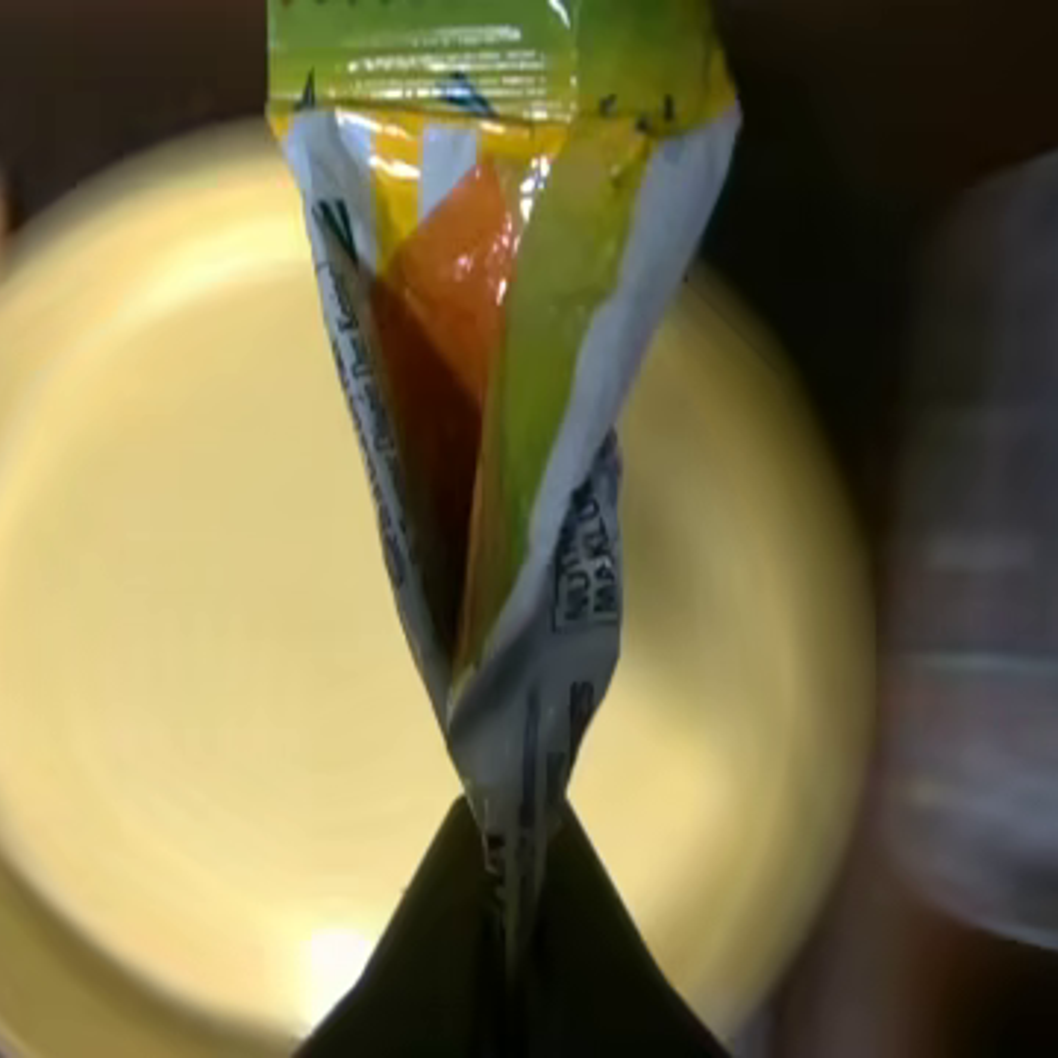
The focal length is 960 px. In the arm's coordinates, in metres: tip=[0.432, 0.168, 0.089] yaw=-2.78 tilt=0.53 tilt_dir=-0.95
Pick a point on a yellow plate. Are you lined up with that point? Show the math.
Yellow plate: pixel (151, 753)
Spot straight below the gripper: (564, 745)
Gap right in the image ≈ -0.087 m
Gap up in the image ≈ -0.004 m
Image right, in the arm's axes = (cos(yaw), sin(yaw)) = (cos(-2.78), sin(-2.78)) = (-0.935, -0.354)
Image up, in the arm's axes = (-sin(yaw), cos(yaw)) = (0.354, -0.935)
Move = gap right * image right + gap up * image up = -0.087 * (-0.935, -0.354) + (-0.004) * (0.354, -0.935) = (0.080, 0.035) m
Target = tip + move = (0.432, 0.168) + (0.080, 0.035) = (0.512, 0.203) m
Length of the move = sqrt(0.080^2 + 0.035^2) = 0.087 m
Lined up (within 0.02 m)? 0.087 >= 0.02, so no
